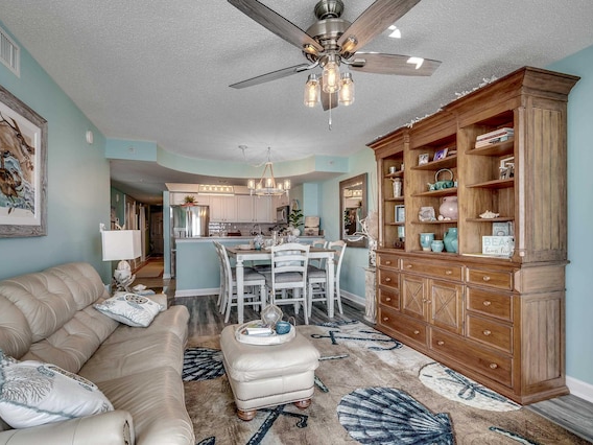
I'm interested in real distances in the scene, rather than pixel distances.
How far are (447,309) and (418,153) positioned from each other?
5.55ft

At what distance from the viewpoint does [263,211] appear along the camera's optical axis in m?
8.76

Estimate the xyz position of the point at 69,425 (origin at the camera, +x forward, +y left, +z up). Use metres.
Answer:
(1.00, 0.76, -0.68)

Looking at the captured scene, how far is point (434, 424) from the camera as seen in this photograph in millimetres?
1988

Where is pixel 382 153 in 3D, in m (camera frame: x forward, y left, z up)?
(3.83, -1.04, 0.85)

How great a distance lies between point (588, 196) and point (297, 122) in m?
2.79

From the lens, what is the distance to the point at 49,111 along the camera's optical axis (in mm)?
2551

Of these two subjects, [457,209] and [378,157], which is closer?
[457,209]

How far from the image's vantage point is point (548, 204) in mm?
2388

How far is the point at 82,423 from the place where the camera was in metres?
1.00

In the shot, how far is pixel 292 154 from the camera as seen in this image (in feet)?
17.9

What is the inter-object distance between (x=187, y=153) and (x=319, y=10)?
3.94 meters

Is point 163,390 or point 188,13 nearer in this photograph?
point 163,390

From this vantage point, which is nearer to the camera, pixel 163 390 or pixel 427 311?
pixel 163 390

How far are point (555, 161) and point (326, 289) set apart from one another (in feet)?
9.50

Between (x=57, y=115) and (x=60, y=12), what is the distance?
1221 mm

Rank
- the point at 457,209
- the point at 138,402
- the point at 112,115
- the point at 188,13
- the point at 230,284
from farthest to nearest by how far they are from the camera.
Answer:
the point at 230,284, the point at 112,115, the point at 457,209, the point at 188,13, the point at 138,402

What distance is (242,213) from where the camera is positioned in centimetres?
853

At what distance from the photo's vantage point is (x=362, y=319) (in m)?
4.28

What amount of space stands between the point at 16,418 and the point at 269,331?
1.47 meters

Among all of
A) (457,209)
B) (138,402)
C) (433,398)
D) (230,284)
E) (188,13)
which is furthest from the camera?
(230,284)

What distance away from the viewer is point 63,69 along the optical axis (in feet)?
8.00

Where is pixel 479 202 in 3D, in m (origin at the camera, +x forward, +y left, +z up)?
(2.91, -1.67, 0.19)
